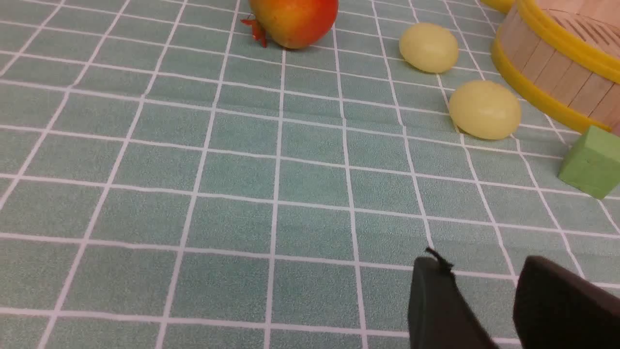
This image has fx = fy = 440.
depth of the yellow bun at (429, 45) 39.0 centimeters
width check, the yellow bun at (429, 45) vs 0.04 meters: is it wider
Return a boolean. true
